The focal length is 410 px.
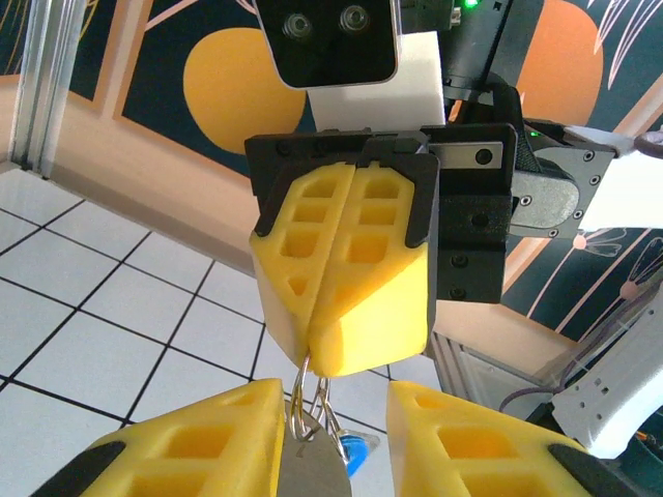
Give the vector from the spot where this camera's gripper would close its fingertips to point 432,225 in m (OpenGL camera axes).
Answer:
(0.027, 0.041, -0.018)

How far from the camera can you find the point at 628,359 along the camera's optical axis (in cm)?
40.4

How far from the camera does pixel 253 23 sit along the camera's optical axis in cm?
55.1

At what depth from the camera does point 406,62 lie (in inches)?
5.61

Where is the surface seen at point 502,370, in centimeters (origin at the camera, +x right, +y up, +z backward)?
(33.7, -23.2, -79.3)

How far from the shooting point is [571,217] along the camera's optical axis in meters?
0.243

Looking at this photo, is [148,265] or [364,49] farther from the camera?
[148,265]

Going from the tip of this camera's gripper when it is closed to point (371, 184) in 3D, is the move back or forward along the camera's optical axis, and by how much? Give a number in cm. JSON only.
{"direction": "forward", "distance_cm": 3.2}

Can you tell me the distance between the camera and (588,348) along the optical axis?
76.8 cm

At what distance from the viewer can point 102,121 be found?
0.613 meters

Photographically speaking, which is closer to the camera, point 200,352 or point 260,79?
point 200,352

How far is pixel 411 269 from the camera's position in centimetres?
10.2

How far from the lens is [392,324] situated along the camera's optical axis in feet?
0.344

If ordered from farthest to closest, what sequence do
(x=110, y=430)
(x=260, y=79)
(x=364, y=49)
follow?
(x=260, y=79) > (x=110, y=430) > (x=364, y=49)

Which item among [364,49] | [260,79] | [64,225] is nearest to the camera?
[364,49]

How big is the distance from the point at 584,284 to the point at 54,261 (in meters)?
0.817

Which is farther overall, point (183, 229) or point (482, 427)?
point (183, 229)

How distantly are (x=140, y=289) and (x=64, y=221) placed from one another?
0.477 feet

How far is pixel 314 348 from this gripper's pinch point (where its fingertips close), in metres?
0.013

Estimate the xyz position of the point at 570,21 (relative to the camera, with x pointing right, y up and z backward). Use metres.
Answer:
(0.320, 0.306, -0.540)

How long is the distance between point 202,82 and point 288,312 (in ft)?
1.895

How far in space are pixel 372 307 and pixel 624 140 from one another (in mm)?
251

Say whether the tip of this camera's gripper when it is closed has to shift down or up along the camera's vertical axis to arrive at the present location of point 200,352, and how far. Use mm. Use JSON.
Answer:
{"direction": "down", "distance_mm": 82}

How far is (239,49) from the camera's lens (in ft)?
1.857

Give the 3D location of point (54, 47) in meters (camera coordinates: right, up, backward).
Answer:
(-0.371, 0.275, -0.547)

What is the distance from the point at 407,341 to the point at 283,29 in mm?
103

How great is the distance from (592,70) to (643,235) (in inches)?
11.84
